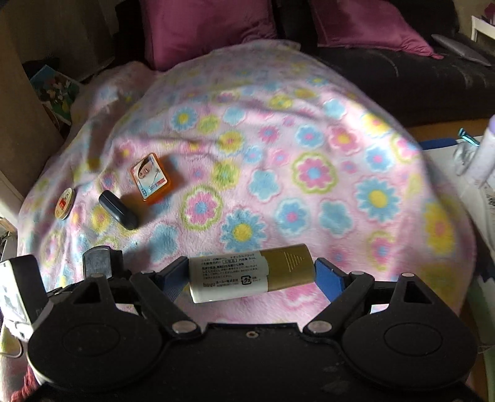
Input: Can I get the width of the white-and-gold tube at (252,273)? In inches, please. Round it.
Output: 1 inch.
Input: I want to know how far the white-and-gold tube at (252,273) is from the blanket at (309,185). In inches, please. Round it.
Output: 9 inches.
Input: how far away is the white-and-gold tube at (252,273) from the camera in this shot
In inches, please. Round it.
Output: 5 inches.
